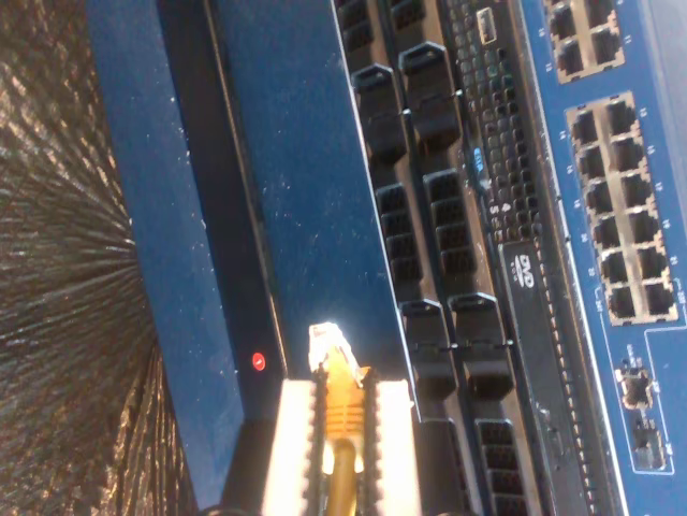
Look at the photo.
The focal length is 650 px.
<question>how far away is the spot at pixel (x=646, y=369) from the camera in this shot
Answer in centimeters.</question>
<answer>~25.7 centimeters.</answer>
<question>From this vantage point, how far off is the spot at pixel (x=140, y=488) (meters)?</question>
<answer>~0.298 meters.</answer>
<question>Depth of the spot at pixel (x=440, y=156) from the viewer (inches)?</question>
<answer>~11.1 inches.</answer>
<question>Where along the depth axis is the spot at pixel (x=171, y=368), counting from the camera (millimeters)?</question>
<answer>~366 millimeters.</answer>
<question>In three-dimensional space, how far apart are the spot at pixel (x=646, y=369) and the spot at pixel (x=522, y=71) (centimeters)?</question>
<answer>~12.7 centimeters.</answer>
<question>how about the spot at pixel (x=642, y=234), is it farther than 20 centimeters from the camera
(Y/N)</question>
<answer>Y.</answer>
